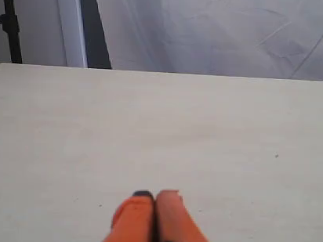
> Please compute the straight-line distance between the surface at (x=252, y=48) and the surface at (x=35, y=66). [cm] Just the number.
42.0
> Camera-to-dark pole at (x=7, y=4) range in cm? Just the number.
69.7
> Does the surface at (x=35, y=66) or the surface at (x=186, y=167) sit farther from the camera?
surface at (x=35, y=66)
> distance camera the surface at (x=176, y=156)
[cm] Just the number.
46.8
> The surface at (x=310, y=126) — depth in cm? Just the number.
53.1
